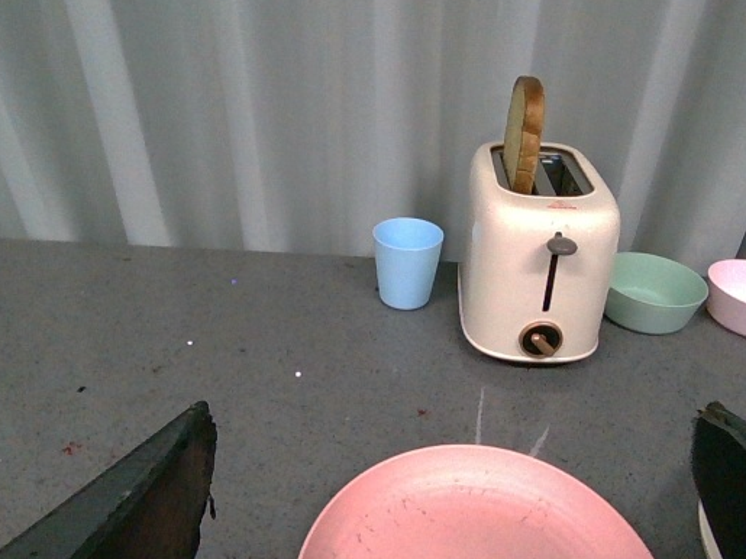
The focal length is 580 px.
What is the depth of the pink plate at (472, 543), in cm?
37.6
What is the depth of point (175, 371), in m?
0.549
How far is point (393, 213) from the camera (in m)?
0.727
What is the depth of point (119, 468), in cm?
7.9
